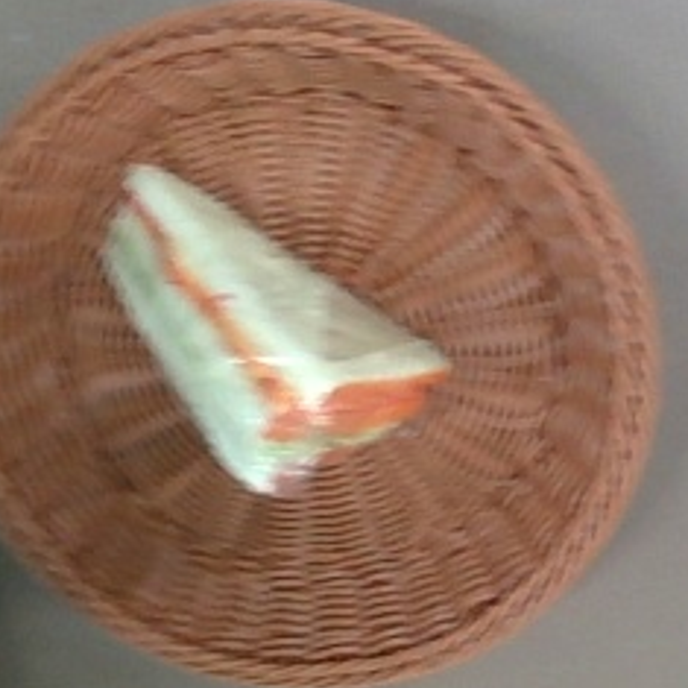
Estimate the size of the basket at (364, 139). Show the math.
Real size ≈ 28.7 cm
Opposite edges: (40, 90), (550, 600)
Apparent size = √((550 - 40)² + (600 - 90)²) = 721 px
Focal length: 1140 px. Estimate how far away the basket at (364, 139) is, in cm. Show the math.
Distance = focal length · real size / apparent size = 1140 · 28.7 / 721 = 45.4 cm
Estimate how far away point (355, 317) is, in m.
0.447
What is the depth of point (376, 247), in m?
0.487
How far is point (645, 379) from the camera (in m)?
0.460
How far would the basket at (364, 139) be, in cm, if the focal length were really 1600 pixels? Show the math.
Distance = focal length · real size / apparent size = 1600 · 28.7 / 721 = 63.7 cm
